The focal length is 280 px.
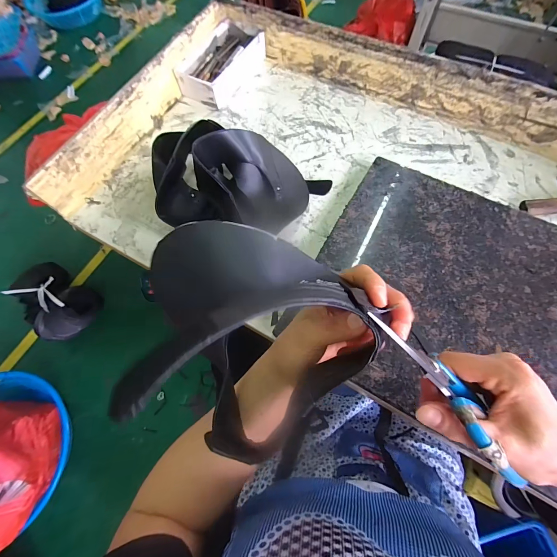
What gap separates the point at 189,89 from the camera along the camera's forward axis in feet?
1.94

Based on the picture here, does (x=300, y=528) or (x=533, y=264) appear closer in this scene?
(x=300, y=528)

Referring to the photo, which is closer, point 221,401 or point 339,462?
point 221,401

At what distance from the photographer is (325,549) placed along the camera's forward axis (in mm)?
199

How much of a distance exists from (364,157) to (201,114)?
13.85 inches

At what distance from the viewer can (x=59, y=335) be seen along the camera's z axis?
3.977 feet

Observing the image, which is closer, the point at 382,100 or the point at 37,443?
the point at 382,100

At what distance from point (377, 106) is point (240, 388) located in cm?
59.5

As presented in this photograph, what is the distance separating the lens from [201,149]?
0.41 metres

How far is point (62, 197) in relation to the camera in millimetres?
493

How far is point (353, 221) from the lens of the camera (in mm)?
449

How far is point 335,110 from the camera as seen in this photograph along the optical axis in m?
0.58

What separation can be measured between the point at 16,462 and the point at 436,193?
1409 millimetres

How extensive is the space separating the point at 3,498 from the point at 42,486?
0.10m

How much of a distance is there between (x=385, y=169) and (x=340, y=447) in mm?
485

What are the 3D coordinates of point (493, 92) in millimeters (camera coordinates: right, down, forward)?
(380, -328, 500)

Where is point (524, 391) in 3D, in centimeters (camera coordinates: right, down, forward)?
(17.1, 7.9, 19.8)

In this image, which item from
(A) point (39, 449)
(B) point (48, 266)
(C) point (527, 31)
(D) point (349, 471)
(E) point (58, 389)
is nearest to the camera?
(D) point (349, 471)

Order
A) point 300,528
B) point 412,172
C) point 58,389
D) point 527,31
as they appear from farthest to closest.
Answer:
point 527,31 > point 58,389 > point 412,172 > point 300,528

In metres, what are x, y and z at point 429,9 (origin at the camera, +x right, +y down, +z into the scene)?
(0.749, -1.332, 1.404)

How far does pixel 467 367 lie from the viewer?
0.720ft

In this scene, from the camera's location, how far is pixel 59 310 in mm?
1207

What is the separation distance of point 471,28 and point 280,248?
7.861 ft
